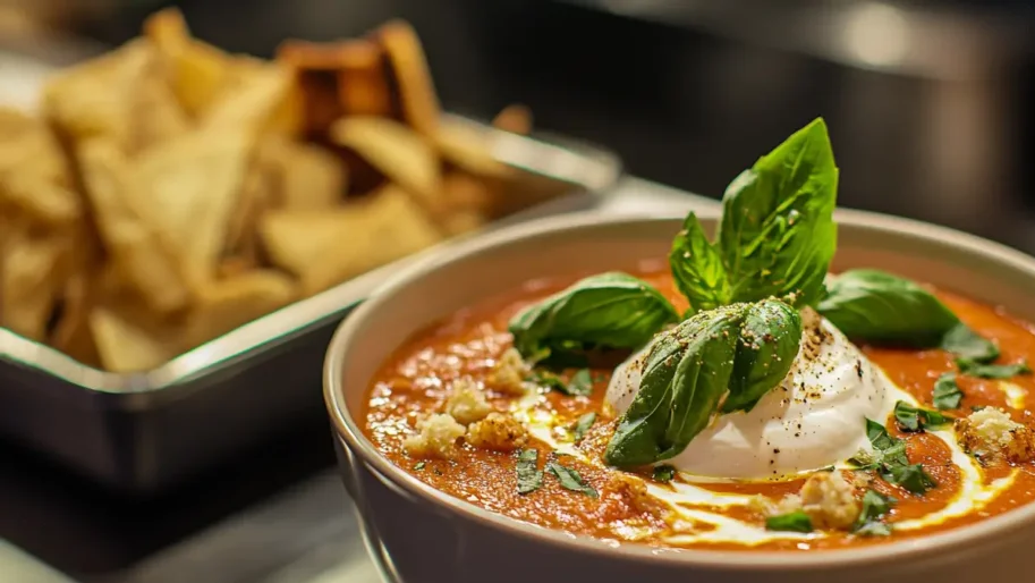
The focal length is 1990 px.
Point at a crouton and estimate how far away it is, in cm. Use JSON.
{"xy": [999, 437], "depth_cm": 37.9}
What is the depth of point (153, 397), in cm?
48.5
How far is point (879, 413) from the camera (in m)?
0.398
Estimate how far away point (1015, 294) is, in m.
0.442
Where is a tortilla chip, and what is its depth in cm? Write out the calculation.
Position in the image: (132, 227)
Opposite edges: (90, 140), (172, 310)
Span in the image = sqrt((172 - 90)**2 + (310 - 140)**2) = 189 px
Real span ~ 5.3 cm
Distance from the camera = focal length * real span / span in the image = 1990 * 5.3 / 189 = 55.8 cm
